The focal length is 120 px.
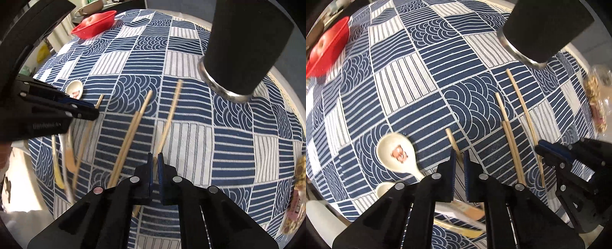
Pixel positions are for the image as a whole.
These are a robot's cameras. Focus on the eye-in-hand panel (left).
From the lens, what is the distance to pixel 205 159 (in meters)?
0.125

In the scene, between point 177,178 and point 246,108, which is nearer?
point 177,178

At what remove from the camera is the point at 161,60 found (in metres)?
0.188

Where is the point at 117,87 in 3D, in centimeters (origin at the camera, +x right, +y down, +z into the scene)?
(-5.6, -6.3, 17.3)

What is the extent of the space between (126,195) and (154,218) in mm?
81

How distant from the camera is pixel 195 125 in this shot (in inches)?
5.54

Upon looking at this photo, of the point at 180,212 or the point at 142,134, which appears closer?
the point at 180,212

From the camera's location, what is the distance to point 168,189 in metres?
0.072

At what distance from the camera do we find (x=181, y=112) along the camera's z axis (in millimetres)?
148

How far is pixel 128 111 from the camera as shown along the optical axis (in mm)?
156

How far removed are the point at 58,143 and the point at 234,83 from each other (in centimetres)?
29.0

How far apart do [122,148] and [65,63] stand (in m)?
0.325

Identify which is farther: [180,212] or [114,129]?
[114,129]

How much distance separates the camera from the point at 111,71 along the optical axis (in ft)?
0.622

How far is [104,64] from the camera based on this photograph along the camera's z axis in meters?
0.202

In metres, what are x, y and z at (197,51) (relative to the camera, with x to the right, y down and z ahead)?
(0.093, -0.156, 0.193)

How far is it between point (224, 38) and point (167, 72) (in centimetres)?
10.6

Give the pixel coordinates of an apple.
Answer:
(91,19)
